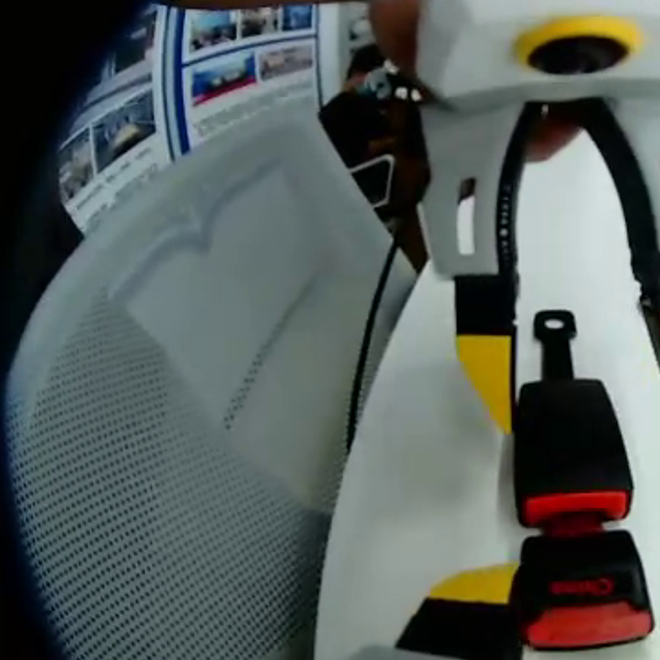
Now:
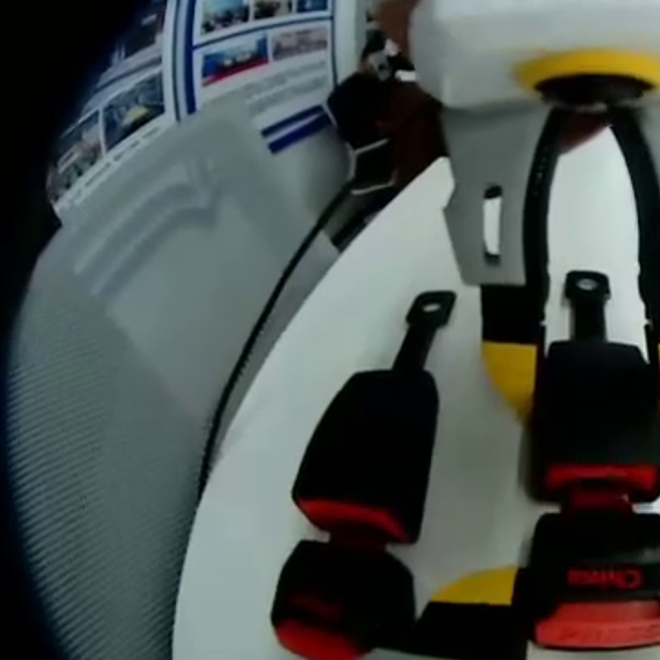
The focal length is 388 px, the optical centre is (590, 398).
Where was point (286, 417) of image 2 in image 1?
[423, 429]
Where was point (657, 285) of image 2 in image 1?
moved
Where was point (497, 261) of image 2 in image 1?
moved
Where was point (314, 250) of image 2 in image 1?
[386, 267]
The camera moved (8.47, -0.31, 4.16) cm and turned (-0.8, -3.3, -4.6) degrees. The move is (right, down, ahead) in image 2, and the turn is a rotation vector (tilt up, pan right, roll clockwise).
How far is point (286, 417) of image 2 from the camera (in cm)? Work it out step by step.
Same point in image 1: (423, 429)
Lens distortion: too large to triangulate
Depth ≈ 16.5 cm
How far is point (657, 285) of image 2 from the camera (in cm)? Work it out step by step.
Same point in image 1: it moved, so can't triangulate
Depth ≈ 13.2 cm
